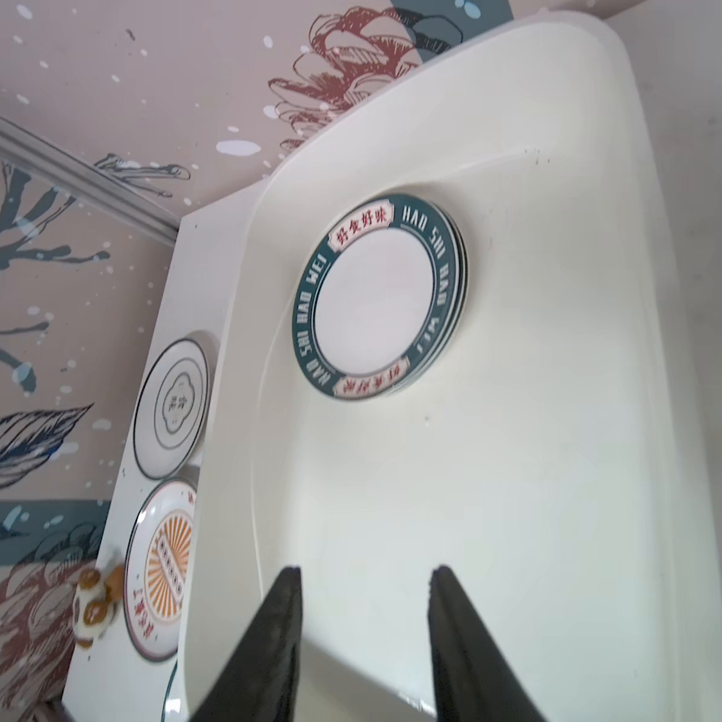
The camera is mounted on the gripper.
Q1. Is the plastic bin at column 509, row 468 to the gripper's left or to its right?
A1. right

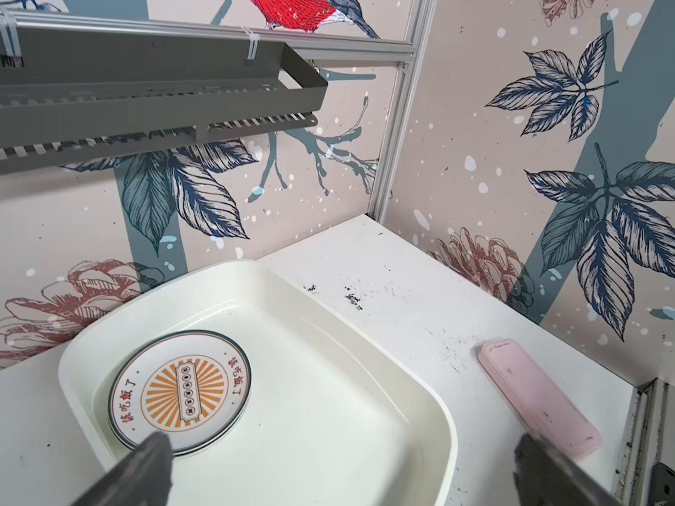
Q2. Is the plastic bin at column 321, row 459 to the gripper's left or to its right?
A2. left

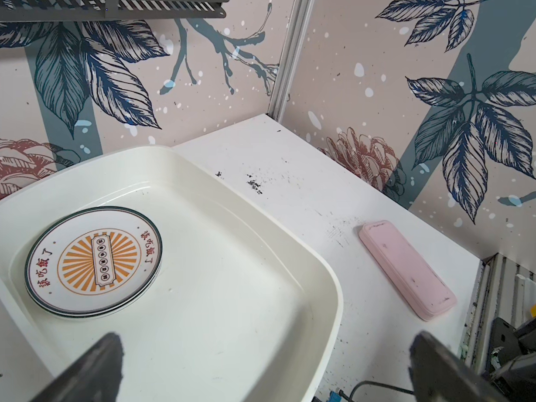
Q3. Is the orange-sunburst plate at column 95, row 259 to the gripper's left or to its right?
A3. left

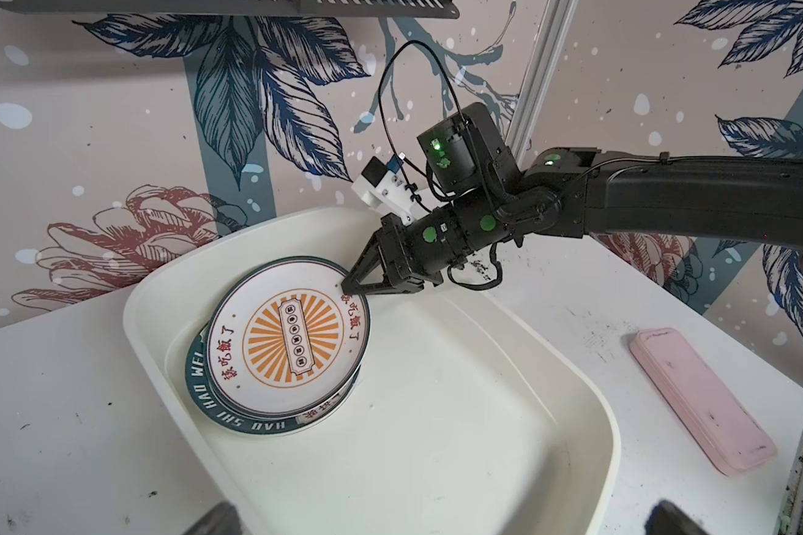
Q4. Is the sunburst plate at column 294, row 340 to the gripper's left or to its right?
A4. left

